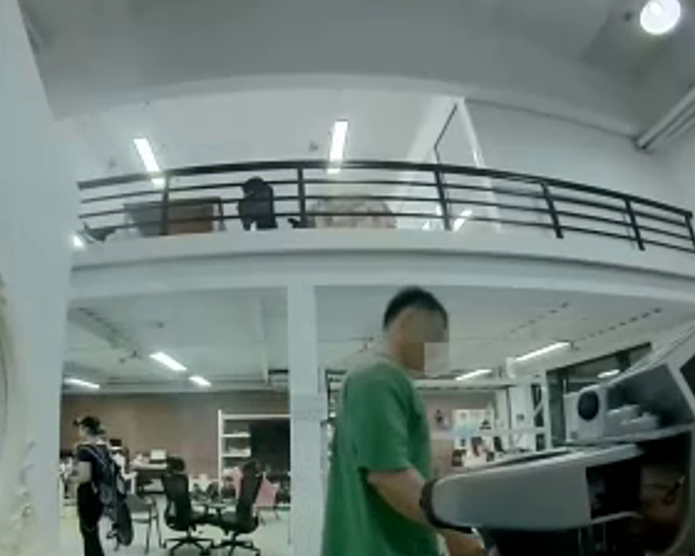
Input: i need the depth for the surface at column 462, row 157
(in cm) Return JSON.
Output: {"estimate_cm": 469.0}
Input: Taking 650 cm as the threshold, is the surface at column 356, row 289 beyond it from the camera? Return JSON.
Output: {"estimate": false}
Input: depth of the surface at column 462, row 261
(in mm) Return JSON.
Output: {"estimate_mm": 3462}
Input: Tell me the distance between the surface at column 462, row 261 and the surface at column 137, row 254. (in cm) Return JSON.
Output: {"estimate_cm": 282.2}
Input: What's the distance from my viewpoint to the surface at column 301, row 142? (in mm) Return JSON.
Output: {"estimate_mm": 5121}
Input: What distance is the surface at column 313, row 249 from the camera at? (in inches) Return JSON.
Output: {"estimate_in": 124.9}
